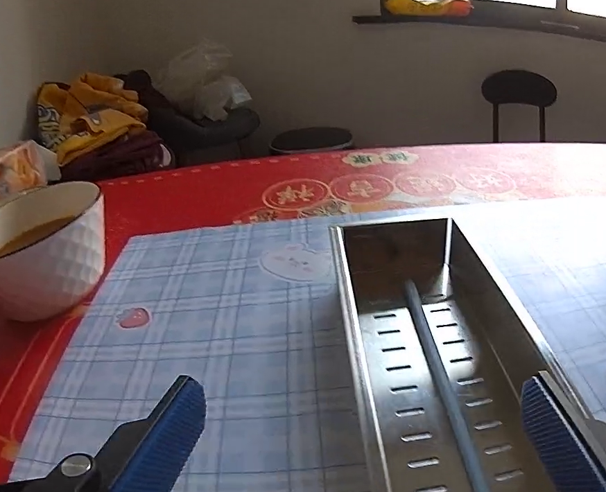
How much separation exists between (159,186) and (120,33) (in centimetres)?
88.0

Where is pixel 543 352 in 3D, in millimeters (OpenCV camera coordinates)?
(112, 50, 174)

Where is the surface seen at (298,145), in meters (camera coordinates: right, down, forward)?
(-0.015, -0.267, 1.115)

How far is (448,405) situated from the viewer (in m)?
0.200

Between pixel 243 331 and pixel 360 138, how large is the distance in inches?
43.13

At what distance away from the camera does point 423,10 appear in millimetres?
1083

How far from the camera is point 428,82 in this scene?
3.922 feet

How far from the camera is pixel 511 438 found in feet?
0.573

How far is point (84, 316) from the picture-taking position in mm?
307

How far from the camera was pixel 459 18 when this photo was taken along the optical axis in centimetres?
109.0

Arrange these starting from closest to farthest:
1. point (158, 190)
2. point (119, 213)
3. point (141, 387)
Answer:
point (141, 387) < point (119, 213) < point (158, 190)

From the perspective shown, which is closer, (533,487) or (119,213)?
(533,487)

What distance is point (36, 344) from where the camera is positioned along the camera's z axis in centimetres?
28.0

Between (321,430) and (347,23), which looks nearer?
(321,430)

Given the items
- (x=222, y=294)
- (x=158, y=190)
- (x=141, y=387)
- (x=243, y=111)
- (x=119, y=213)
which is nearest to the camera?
(x=141, y=387)

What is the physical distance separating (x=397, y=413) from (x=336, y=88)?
1.149 metres

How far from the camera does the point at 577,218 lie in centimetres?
36.1

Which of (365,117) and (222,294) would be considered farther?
(365,117)

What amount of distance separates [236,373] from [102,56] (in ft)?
4.035

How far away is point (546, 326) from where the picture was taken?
0.240 meters

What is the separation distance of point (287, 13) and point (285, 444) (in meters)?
1.193

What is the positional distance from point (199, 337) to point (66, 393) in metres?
0.100

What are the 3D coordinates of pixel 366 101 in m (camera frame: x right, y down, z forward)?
(0.182, -0.436, 1.226)
